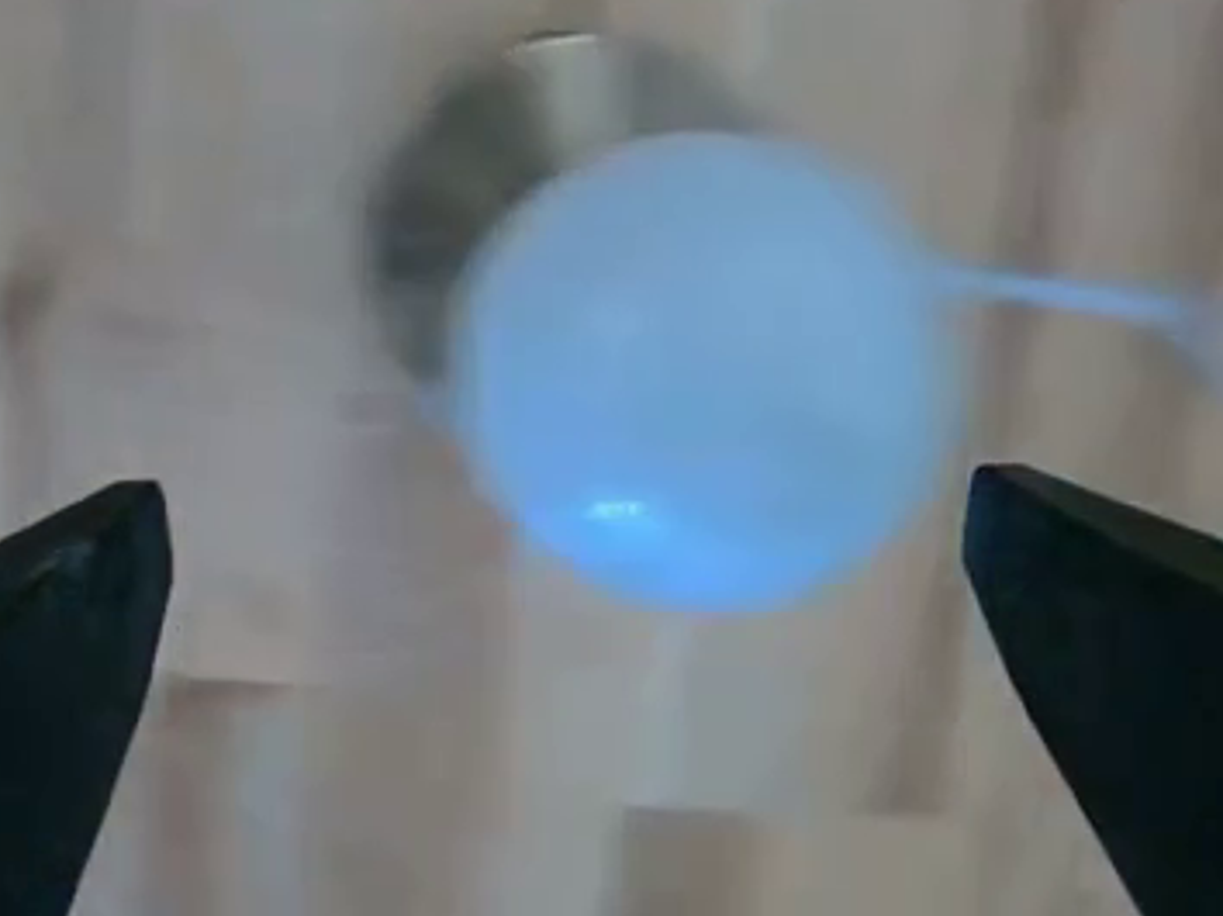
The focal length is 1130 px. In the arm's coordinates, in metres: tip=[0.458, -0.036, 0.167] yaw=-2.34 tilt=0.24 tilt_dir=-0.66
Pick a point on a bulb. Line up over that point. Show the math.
Bulb: at (696, 330)
Going straight down, the gripper lands at: (521, 340)
Offset right in the picture ~ 0.016 m
Offset up in the picture ~ 0.018 m
Picture right, in the arm's axes = (cos(yaw), sin(yaw)) = (cos(-2.34), sin(-2.34)) = (-0.696, -0.718)
Picture up, in the arm's axes = (-sin(yaw), cos(yaw)) = (0.718, -0.696)
Move = offset right * picture right + offset up * picture up = 0.016 * (-0.696, -0.718) + 0.018 * (0.718, -0.696) = (0.002, -0.024) m
Target = tip + move = (0.458, -0.036) + (0.002, -0.024) = (0.460, -0.060) m
Length of the move = sqrt(0.002**2 + (-0.024)**2) = 0.024 m
Already lined up (within 0.02 m)? 0.024 >= 0.02, so no
